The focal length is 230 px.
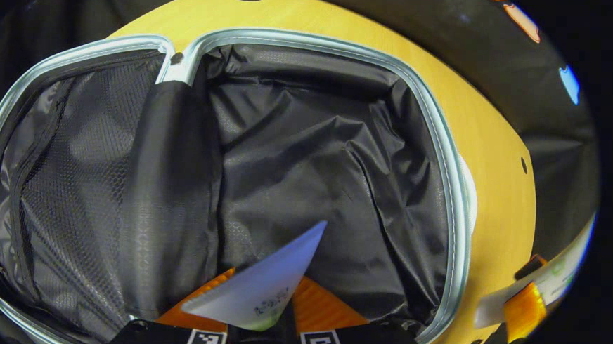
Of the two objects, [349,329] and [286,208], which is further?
[286,208]

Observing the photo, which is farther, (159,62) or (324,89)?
(324,89)

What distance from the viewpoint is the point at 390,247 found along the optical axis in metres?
0.193

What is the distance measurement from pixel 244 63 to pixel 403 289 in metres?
0.283

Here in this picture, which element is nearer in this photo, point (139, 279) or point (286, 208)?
point (139, 279)

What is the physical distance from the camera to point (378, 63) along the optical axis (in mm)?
203

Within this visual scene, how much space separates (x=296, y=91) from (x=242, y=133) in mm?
79

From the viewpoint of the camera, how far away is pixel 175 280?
3.80 inches

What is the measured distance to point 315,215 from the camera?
0.607ft

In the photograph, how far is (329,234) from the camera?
0.603 feet

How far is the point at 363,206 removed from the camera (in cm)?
20.0

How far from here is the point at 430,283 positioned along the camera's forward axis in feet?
0.510

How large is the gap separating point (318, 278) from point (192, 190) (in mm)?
125

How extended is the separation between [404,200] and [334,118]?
0.113 metres

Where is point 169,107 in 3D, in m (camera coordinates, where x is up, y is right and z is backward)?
(0.048, -0.082, -0.115)

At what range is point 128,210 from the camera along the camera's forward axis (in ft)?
0.303

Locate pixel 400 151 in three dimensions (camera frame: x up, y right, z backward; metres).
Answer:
(0.025, 0.099, -0.221)

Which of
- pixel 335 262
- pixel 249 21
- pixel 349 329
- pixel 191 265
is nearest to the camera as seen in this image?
pixel 349 329

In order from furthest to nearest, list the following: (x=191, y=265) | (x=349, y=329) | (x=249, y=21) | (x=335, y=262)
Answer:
1. (x=249, y=21)
2. (x=335, y=262)
3. (x=191, y=265)
4. (x=349, y=329)

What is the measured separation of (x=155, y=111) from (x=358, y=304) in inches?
9.06

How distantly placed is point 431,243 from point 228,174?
19.2 centimetres

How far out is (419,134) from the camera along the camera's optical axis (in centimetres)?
19.8

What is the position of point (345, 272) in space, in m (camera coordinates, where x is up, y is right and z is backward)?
(-0.096, 0.037, -0.175)
